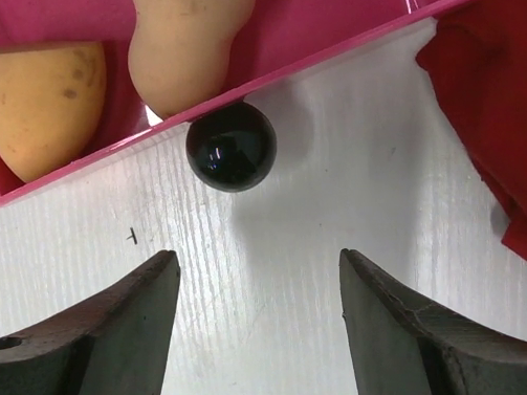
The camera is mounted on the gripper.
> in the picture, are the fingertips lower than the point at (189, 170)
Yes.
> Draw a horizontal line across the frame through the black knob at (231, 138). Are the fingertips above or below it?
Below.
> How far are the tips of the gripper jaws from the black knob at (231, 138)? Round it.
~4 centimetres.
